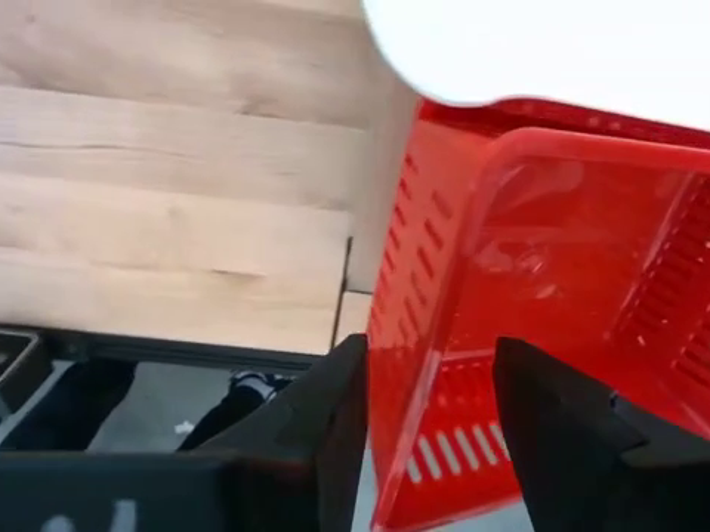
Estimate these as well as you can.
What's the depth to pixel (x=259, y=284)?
Maybe 293 millimeters.
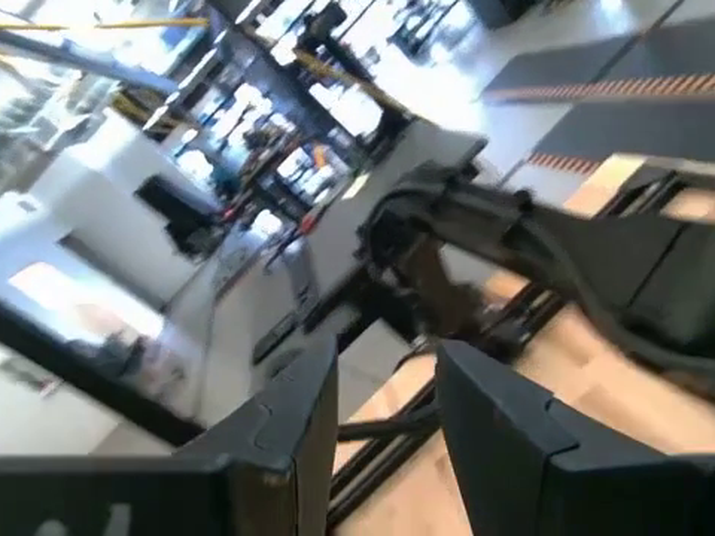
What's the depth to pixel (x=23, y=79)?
Maybe 3659 millimeters.
